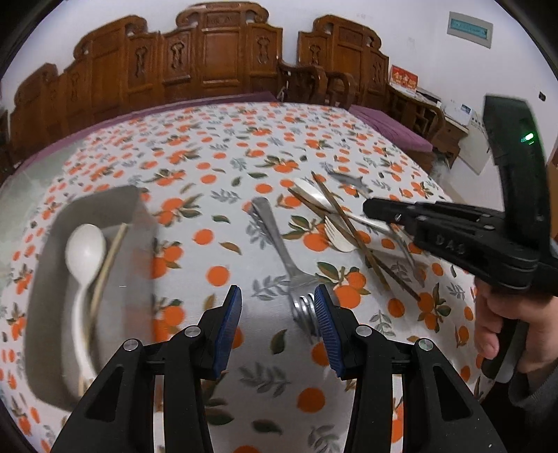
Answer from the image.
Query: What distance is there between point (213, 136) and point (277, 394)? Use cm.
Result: approx. 41.4 centimetres
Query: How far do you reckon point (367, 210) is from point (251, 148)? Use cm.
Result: approx. 24.4 centimetres
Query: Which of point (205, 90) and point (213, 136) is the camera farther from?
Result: point (205, 90)
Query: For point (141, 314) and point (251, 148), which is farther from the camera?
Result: point (251, 148)
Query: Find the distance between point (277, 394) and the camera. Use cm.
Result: approx. 12.6 centimetres
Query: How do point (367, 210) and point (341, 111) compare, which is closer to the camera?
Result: point (367, 210)
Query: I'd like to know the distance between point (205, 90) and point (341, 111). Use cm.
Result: approx. 78.9 centimetres
